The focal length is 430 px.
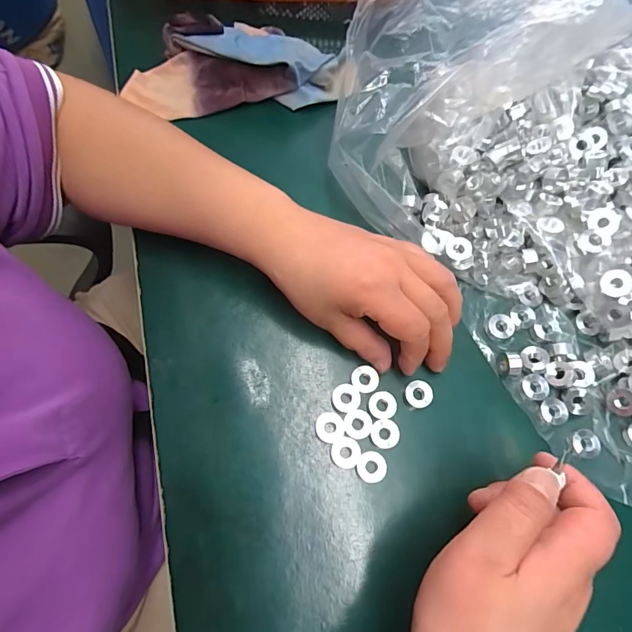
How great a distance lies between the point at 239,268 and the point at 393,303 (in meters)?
0.123

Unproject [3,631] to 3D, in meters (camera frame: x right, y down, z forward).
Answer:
(-0.143, 0.144, 0.196)

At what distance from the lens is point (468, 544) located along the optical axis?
188 millimetres

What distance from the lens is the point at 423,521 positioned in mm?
262

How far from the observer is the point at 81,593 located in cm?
22.7

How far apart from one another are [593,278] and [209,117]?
1.057ft

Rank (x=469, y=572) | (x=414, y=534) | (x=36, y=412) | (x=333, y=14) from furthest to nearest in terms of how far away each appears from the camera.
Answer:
(x=333, y=14) > (x=414, y=534) > (x=36, y=412) > (x=469, y=572)

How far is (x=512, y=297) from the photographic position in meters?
0.311

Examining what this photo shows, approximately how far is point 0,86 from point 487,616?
373 mm

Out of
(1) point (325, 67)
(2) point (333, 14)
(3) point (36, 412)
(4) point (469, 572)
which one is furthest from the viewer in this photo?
(2) point (333, 14)

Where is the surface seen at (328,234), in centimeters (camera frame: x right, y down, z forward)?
(0.8, -5.0, 25.9)

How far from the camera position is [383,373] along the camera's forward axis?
11.27 inches

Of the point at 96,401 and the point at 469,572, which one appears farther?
the point at 96,401

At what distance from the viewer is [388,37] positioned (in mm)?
310

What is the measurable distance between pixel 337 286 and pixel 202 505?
156 mm

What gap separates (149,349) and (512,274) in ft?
0.856

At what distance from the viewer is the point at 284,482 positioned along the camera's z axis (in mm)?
267

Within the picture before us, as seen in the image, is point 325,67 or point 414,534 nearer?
point 414,534

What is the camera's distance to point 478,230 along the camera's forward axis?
313mm

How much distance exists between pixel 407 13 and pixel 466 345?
0.245m

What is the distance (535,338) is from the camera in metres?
0.303

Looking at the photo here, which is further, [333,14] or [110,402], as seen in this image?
[333,14]

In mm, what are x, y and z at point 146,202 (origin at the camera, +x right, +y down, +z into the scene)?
(-113, -75, 284)
